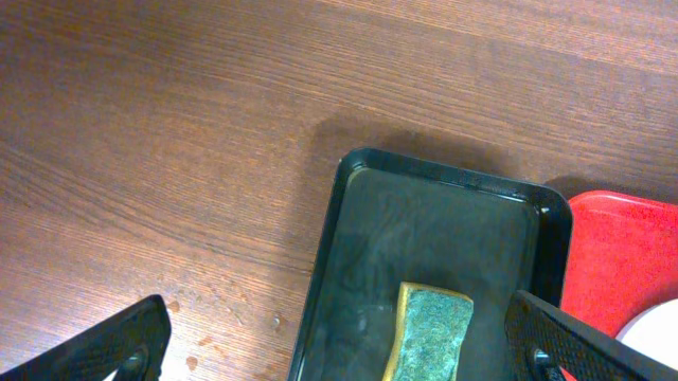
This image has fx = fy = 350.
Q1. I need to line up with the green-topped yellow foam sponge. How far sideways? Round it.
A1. right 3 inches

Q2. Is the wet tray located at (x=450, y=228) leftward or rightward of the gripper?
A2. right

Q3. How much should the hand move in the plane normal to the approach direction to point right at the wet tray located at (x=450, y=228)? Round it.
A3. right 4 inches and down 4 inches

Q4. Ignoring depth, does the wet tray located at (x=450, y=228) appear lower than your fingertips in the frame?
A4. no

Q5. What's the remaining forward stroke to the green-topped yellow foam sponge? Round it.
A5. 5 inches

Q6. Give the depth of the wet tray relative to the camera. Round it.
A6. 12 inches

